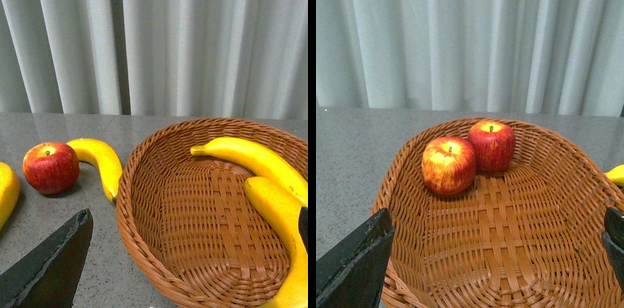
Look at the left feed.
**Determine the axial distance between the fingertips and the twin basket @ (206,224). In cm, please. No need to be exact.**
Roughly 14 centimeters.

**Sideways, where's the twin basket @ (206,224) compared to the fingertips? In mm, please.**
Roughly 36 millimeters to the right.

